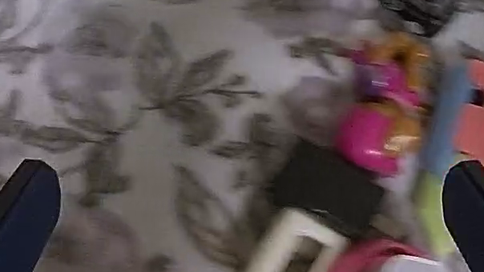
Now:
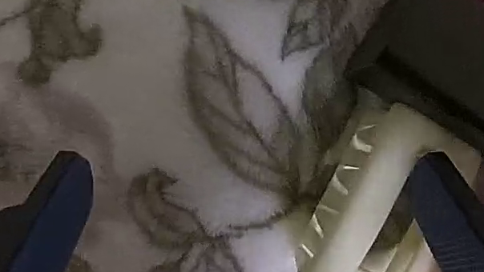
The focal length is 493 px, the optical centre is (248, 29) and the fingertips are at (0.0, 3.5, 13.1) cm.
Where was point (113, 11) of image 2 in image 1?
[136, 166]
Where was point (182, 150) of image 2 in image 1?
[175, 243]
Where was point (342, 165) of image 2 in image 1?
[262, 246]
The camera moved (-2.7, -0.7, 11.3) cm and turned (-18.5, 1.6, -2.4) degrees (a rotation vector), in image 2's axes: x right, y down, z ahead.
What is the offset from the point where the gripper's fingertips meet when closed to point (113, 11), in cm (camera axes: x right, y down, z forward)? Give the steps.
In image 1: (136, 166)
Lens distortion: too large to triangulate
Depth by eye ≈ 15.1 cm
Right of the camera = (x - centre x) * depth / focal length = (113 - 248) * 15.1 / 493 = -4.1 cm
Down from the camera = (y - centre y) * depth / focal length = (11 - 29) * 15.1 / 493 = -0.6 cm
From the fingertips = (right, down, depth) - fingertips = (-4.1, -0.6, 15.1) - (0.0, 3.5, 13.1) = (-4.1, -4.1, 2.0) cm
Between the fingers? no
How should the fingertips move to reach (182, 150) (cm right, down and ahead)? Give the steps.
In image 1: (175, 243)
Lens distortion: too large to triangulate
Depth by eye ≈ 14.2 cm
Right of the camera ≈ -2.0 cm
Down from the camera ≈ 3.6 cm
From the fingertips = (right, down, depth) - fingertips = (-2.0, 3.6, 14.2) - (0.0, 3.5, 13.1) = (-2.0, 0.1, 1.1) cm
Between the fingers? maybe
